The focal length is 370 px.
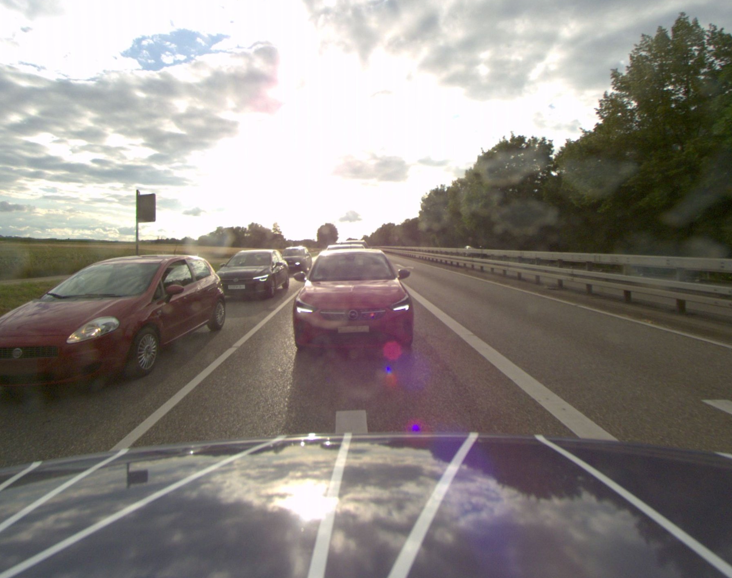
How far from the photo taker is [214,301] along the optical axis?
675 cm

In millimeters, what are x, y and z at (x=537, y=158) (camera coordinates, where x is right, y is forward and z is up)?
(17765, 38594, 13733)

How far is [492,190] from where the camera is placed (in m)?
40.4

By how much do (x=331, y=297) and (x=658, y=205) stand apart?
22.7m

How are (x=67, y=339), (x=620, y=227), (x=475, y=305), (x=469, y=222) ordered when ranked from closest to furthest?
(x=67, y=339)
(x=475, y=305)
(x=620, y=227)
(x=469, y=222)

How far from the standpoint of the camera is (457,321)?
25.9ft

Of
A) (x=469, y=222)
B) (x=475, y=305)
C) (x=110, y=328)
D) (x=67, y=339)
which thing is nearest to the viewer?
(x=67, y=339)

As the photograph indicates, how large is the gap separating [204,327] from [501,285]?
34.3 ft

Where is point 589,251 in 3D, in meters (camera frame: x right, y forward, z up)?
(17.55, 30.22, 3.11)

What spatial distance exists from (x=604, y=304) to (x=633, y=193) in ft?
61.9

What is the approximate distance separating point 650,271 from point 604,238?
23.5m

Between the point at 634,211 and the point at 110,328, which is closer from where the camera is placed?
the point at 110,328

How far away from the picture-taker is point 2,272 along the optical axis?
578 inches

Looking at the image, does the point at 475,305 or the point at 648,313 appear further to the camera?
the point at 475,305

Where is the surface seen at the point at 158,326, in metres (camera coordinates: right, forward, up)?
(-2.73, 4.83, -0.48)

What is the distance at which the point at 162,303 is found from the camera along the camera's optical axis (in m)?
4.90

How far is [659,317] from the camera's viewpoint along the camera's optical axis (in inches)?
301

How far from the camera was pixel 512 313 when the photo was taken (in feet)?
28.4

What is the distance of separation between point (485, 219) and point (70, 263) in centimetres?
4025

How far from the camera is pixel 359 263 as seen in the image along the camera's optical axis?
637cm

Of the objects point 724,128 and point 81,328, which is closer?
point 81,328

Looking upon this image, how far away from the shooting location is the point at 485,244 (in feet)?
169

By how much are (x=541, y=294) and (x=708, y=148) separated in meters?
12.8
